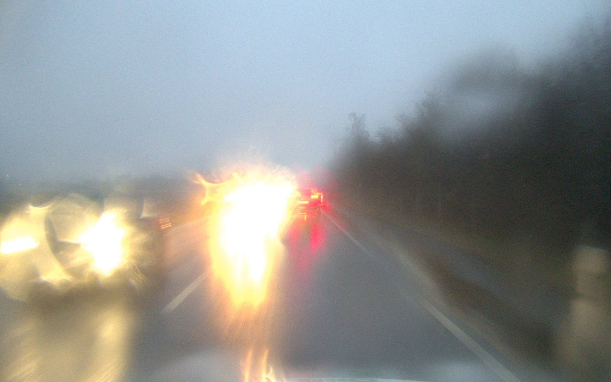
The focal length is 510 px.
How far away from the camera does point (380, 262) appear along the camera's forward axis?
36.0 feet

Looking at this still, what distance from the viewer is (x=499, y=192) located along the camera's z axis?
1987 cm

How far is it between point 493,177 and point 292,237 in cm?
974

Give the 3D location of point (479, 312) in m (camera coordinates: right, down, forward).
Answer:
(2.22, 1.56, 6.77)

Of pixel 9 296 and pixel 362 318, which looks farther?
pixel 9 296

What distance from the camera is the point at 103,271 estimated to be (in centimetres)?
880

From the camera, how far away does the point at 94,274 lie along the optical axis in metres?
8.65

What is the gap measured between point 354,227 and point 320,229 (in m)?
3.85

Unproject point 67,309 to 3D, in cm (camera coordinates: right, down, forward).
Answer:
(-406, 194, 858)

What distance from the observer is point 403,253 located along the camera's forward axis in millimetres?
13107

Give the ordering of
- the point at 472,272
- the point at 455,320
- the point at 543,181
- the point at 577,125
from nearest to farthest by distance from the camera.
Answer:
the point at 455,320 → the point at 472,272 → the point at 577,125 → the point at 543,181

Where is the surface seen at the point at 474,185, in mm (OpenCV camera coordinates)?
(7213, -89, 22687)

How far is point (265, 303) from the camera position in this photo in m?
7.08

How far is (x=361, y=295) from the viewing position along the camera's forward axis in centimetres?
745

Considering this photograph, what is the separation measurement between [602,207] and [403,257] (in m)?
5.22

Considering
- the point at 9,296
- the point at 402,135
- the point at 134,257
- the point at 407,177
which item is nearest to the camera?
the point at 9,296

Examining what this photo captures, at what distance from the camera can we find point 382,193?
45686mm

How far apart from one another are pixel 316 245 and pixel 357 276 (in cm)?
1548

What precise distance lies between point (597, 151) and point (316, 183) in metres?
13.6

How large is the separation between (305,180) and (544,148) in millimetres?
11709

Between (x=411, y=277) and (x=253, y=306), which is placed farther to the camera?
(x=411, y=277)

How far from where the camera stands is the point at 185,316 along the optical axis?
661cm

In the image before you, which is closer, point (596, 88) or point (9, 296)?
point (9, 296)
